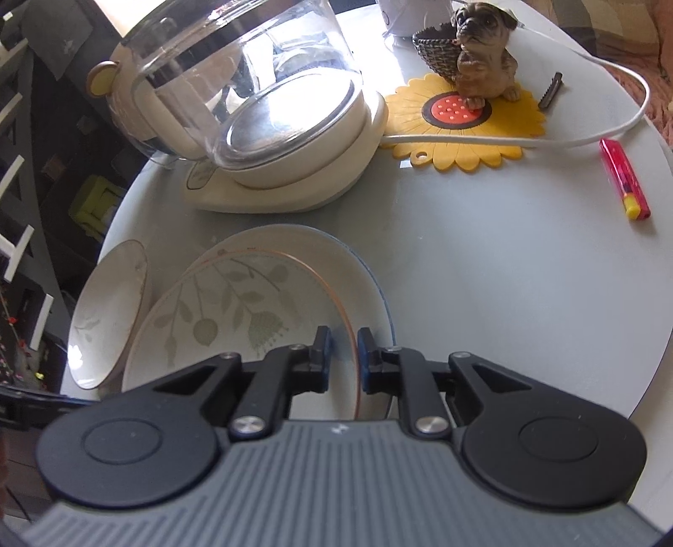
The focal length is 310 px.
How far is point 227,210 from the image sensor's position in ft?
0.910

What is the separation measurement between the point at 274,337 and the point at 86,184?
68.20 inches

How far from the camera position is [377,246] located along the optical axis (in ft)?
0.743

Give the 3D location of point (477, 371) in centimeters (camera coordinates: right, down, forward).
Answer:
(4.0, 3.3, 8.2)

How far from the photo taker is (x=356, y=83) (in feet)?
0.785

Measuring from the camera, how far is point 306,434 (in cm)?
5.3

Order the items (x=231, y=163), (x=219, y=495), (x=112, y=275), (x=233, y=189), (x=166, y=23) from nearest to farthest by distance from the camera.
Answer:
1. (x=219, y=495)
2. (x=166, y=23)
3. (x=231, y=163)
4. (x=233, y=189)
5. (x=112, y=275)

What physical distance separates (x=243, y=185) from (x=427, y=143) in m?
0.168

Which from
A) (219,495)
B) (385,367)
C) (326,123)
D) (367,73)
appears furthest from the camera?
(367,73)

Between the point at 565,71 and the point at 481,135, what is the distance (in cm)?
19.3

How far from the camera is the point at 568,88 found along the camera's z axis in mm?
240

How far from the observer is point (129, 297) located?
1.032 feet

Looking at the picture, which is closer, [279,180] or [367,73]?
[279,180]

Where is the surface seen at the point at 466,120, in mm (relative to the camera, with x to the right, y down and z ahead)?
(119, -134, 259)

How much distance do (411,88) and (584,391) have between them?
0.337 metres

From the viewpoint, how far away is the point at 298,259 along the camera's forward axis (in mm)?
183

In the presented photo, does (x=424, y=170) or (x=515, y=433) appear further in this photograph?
(x=424, y=170)

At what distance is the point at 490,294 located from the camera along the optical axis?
179mm

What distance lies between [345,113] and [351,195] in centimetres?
7.0

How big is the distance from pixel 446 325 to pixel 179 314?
0.588 feet

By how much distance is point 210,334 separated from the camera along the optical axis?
19.6 cm

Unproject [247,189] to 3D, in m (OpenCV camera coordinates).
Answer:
(-0.084, -0.064, 0.266)

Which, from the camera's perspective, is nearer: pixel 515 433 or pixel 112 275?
pixel 515 433
